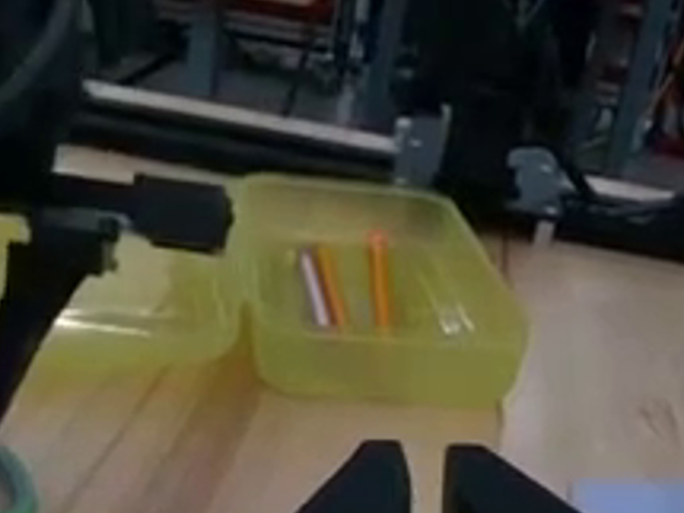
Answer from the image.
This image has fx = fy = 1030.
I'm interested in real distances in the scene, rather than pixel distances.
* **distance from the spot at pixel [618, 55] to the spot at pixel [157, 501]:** 249 centimetres
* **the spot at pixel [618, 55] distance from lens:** 269 centimetres
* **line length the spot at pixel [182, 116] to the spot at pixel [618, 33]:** 204 centimetres
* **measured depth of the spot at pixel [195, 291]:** 56 centimetres
